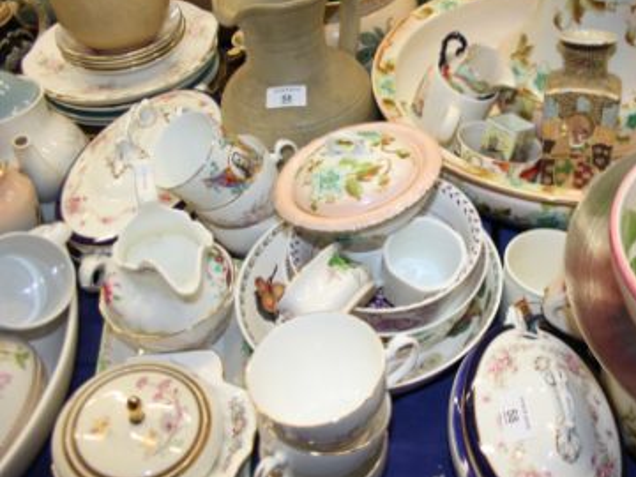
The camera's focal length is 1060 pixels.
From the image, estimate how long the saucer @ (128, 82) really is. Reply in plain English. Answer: The estimate for the length of the saucer @ (128, 82) is 20.9 centimetres.
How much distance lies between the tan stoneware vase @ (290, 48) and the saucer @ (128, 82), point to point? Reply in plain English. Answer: The real-world distance between the tan stoneware vase @ (290, 48) and the saucer @ (128, 82) is approximately 24.2 centimetres.
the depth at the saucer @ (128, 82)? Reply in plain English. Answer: Along the camera's viewing axis, the saucer @ (128, 82) is 117.6 centimetres out.
